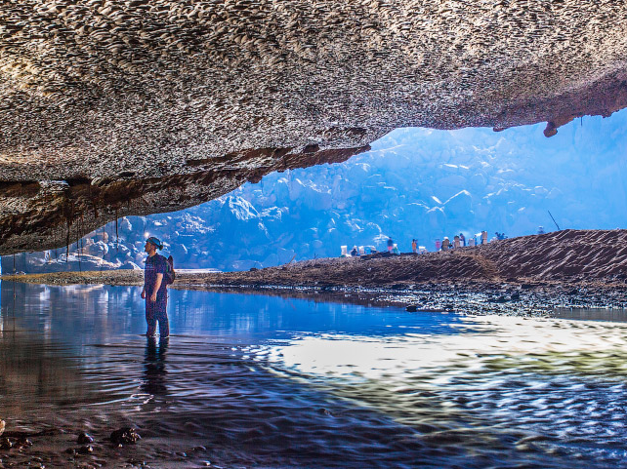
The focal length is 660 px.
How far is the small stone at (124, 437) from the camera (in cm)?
570.7
